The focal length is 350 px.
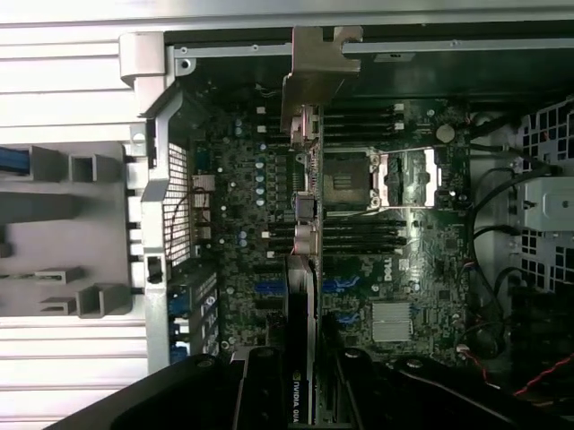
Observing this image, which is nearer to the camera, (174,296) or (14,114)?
(174,296)

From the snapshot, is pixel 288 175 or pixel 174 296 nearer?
pixel 174 296

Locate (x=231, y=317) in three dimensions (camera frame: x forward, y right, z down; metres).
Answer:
(0.407, -0.063, 0.114)

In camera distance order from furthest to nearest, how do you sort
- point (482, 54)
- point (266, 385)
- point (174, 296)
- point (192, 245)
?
point (192, 245), point (174, 296), point (482, 54), point (266, 385)

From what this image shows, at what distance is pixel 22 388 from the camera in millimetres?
436

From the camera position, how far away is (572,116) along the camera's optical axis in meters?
0.327

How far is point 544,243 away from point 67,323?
553mm

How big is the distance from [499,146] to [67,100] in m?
0.510

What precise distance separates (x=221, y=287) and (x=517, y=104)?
39.4 centimetres

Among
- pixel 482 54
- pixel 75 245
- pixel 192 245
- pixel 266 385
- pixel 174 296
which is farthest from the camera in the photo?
pixel 75 245

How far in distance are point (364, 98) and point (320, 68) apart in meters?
0.293

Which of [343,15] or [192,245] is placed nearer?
[192,245]

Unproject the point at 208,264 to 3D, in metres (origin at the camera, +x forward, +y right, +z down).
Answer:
(0.380, -0.083, 0.049)

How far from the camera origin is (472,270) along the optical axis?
39.8 cm

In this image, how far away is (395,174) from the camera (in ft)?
1.280

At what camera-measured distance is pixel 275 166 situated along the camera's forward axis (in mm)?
393

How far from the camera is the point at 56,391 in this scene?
1.429 ft

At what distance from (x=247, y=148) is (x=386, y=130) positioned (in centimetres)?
15.4

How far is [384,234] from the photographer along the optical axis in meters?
0.394

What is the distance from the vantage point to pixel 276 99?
0.386 metres

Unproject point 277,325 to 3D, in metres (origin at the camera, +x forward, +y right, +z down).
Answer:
(0.137, -0.003, 0.041)

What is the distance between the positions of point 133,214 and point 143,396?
1.236 feet

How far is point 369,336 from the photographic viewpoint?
0.403 meters
